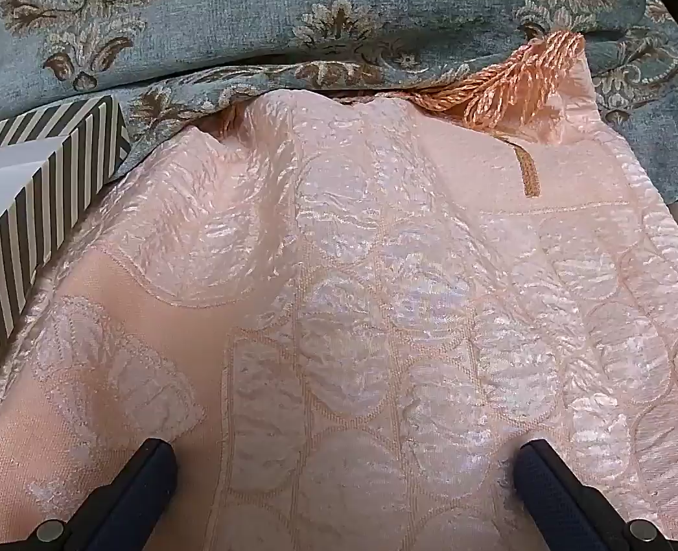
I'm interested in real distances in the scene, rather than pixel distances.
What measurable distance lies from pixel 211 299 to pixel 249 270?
1.6 cm

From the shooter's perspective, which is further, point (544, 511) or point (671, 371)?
point (671, 371)

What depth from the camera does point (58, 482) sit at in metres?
0.080

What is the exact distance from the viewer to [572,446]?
96 mm

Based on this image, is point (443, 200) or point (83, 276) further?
point (443, 200)

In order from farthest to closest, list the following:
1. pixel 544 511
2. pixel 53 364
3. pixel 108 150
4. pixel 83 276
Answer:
pixel 108 150, pixel 83 276, pixel 53 364, pixel 544 511

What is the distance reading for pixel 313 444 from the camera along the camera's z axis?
99 mm

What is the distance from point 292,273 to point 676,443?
14.3cm

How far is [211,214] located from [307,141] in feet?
0.162

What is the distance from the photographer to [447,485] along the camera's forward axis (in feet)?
0.298

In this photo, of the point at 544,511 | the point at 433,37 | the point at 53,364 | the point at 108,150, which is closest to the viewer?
the point at 544,511

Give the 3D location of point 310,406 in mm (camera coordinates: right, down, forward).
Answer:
(-8, 36, 105)

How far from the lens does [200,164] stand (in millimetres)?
173

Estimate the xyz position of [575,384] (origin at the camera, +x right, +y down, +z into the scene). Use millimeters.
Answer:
(77, 33, 109)

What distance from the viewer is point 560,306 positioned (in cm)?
12.9

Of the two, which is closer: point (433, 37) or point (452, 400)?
point (452, 400)

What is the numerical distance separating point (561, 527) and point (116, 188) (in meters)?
0.213

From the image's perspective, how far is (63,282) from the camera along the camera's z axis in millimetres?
118

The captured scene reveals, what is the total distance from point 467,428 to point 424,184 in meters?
0.091

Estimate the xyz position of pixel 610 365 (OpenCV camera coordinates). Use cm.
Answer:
(9.5, 2.8, 11.3)

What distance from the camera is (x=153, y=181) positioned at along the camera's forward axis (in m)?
0.158

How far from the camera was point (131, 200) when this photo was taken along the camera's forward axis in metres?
0.148

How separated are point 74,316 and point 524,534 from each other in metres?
0.149
